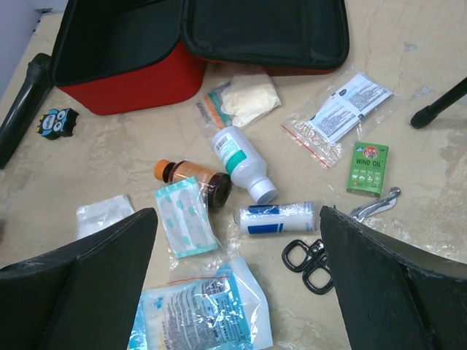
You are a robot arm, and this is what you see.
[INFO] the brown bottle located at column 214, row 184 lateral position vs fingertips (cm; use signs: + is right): -3
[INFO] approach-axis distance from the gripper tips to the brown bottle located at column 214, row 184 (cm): 13
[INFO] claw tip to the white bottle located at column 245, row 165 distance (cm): 18
